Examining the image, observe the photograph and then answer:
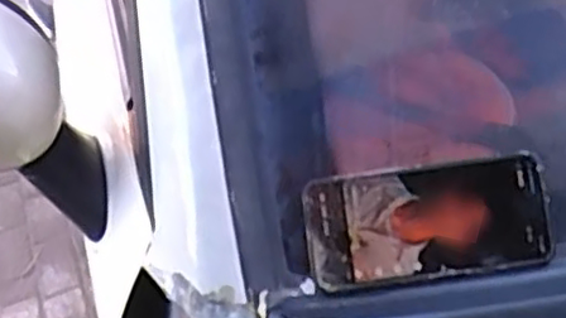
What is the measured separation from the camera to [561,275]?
1.654ft

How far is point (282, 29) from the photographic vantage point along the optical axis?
22.62 inches

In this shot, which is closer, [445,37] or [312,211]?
[312,211]

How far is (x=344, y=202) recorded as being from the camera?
1.746 feet

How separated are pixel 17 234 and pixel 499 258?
72.76 inches

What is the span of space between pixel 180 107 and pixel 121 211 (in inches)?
6.42

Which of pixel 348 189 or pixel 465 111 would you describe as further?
pixel 465 111

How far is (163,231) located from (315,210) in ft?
0.413

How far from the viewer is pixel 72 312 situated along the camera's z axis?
1.947 meters

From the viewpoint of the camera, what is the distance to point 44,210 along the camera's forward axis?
218.2 centimetres

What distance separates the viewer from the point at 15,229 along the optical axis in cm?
216.4

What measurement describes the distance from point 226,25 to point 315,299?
0.674 ft

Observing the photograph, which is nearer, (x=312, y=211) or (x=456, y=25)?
(x=312, y=211)

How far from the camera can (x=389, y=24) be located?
1.673 m

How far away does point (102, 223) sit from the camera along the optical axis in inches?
27.66

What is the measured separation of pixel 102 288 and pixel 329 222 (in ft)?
0.963

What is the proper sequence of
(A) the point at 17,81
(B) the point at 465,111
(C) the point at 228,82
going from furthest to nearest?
(B) the point at 465,111
(A) the point at 17,81
(C) the point at 228,82

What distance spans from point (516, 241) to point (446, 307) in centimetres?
6.4

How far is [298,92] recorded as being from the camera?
570 millimetres

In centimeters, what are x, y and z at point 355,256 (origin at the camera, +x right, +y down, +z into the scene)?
(4.9, 6.6, 52.9)

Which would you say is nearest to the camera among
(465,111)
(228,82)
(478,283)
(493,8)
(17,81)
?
(478,283)

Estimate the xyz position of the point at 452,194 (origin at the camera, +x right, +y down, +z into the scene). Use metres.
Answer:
(0.114, 0.024, 0.521)

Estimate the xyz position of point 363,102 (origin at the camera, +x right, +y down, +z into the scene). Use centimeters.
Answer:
(12.8, -9.0, 125.1)
